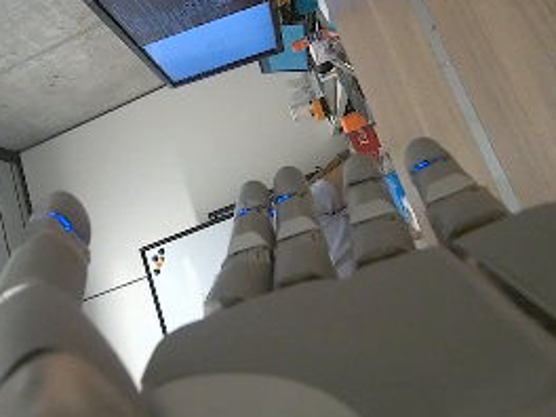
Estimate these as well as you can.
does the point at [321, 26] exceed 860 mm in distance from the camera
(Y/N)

Y

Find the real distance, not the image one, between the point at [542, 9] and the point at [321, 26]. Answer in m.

Around 1.209 m, point to point.

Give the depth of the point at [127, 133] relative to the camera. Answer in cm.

248.0 cm from the camera.

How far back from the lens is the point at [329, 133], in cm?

I'd say 250.5 cm.

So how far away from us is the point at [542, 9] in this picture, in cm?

The camera is 23.1 cm from the point at [542, 9].

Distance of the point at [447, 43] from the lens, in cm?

Somewhere near 33.1 cm.

